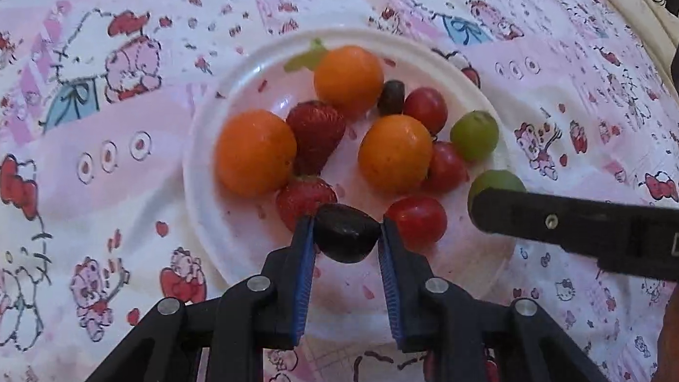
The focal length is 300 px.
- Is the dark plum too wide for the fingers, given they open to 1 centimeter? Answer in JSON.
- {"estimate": true}
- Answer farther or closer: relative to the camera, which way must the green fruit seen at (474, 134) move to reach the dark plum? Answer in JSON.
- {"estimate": "closer"}
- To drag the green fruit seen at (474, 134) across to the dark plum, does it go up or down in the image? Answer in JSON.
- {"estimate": "down"}
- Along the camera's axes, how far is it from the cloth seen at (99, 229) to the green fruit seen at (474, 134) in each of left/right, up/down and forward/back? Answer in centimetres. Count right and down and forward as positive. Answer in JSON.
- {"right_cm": 21.8, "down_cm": -5.5, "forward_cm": 4.8}
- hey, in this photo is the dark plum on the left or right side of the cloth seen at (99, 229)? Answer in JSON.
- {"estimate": "right"}
